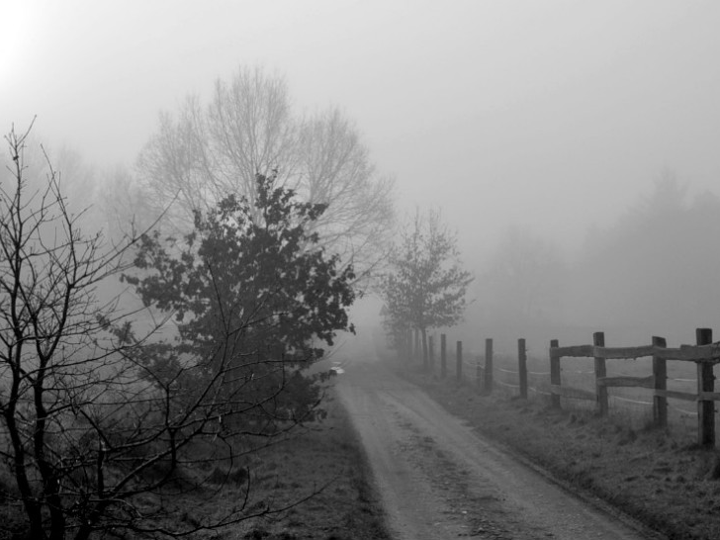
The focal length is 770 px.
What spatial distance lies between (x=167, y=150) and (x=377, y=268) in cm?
1088

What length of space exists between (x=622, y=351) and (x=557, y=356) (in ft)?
12.3

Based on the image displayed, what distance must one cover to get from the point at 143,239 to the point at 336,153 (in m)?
21.6

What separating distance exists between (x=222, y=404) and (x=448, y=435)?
12.2 metres

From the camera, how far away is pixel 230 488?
10.3 metres

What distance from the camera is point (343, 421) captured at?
18129 mm

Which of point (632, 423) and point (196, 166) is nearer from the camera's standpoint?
point (632, 423)

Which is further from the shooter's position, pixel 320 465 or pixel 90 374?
pixel 320 465

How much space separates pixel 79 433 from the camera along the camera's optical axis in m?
8.65

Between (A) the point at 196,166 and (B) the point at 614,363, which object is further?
(B) the point at 614,363

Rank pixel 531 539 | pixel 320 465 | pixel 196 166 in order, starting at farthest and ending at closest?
pixel 196 166
pixel 320 465
pixel 531 539

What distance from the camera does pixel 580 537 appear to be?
26.8 ft

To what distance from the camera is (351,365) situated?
126ft

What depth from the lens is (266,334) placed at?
14.0 metres

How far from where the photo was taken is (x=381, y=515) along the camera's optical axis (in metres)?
9.39

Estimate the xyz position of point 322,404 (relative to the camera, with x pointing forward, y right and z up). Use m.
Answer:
(19.68, -0.96, -3.44)

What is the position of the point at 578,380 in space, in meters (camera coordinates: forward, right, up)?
(27.15, 7.57, -3.84)

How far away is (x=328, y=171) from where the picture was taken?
3397 cm

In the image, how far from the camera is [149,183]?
32.3m

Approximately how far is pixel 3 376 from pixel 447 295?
30332mm

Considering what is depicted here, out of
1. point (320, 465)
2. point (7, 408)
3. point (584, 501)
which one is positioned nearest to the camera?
point (7, 408)

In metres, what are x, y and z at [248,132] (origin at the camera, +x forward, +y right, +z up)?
(32.61, -4.77, 5.90)

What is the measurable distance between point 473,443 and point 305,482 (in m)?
5.20
